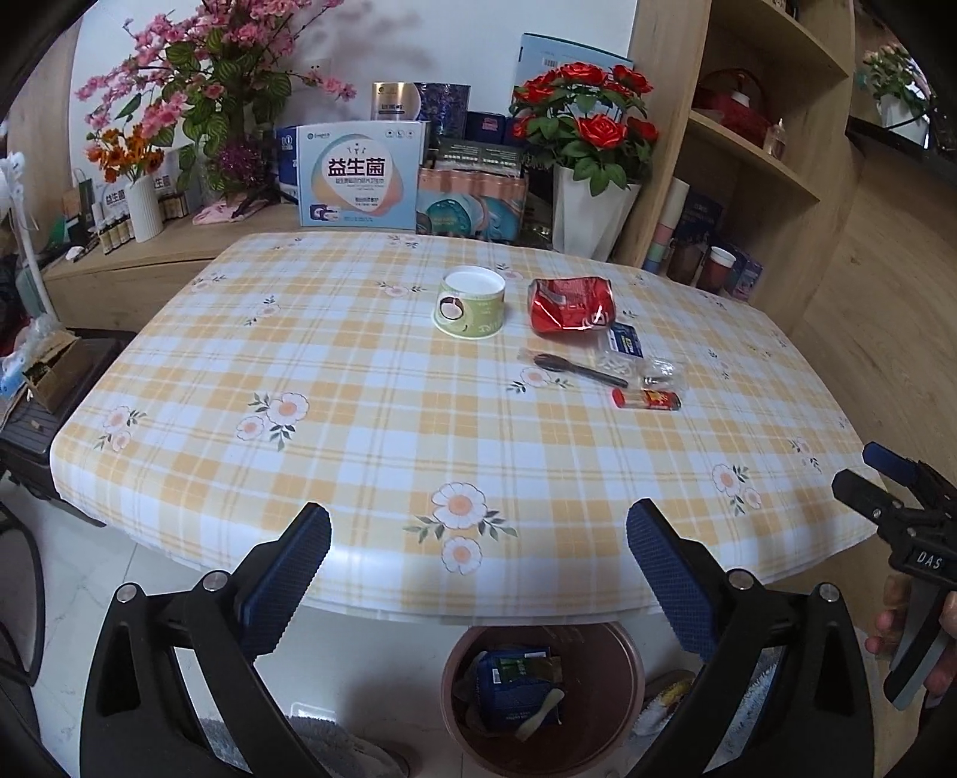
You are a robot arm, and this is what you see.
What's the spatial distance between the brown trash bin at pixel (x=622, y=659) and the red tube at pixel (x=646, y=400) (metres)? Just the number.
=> 0.351
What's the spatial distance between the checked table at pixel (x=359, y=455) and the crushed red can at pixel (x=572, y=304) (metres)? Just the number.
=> 0.288
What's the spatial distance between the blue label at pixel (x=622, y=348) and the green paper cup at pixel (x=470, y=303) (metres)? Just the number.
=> 0.176
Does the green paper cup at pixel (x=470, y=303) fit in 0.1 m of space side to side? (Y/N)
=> Y
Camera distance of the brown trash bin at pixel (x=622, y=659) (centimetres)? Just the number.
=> 37.5
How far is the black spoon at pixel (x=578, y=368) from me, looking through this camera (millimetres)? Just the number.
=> 381
